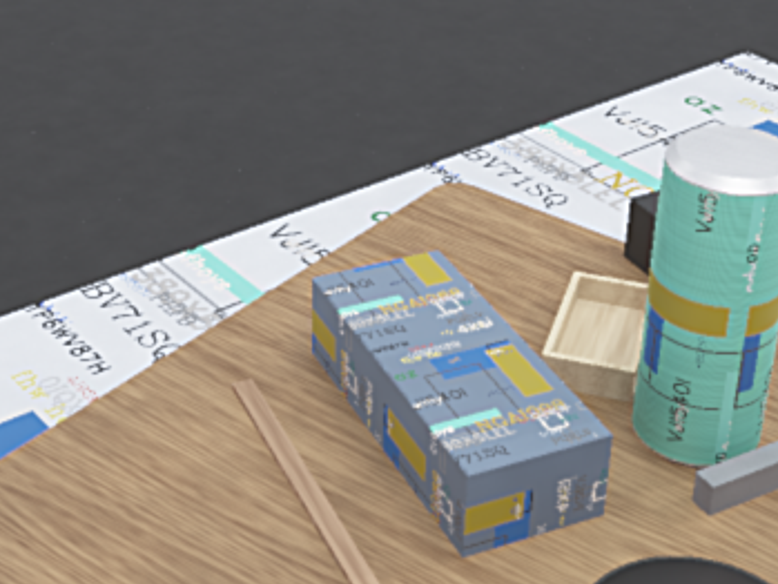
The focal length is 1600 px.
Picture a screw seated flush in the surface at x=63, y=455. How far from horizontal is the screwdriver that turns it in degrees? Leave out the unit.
90
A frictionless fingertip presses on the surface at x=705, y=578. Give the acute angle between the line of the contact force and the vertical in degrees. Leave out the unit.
61
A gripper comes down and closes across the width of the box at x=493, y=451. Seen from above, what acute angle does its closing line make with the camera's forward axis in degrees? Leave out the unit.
65
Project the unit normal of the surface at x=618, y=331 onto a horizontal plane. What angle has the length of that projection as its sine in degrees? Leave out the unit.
0
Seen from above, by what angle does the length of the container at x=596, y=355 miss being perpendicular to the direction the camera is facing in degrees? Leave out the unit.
73
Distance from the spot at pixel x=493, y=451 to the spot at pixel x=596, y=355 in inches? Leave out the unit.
5
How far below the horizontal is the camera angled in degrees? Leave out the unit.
32
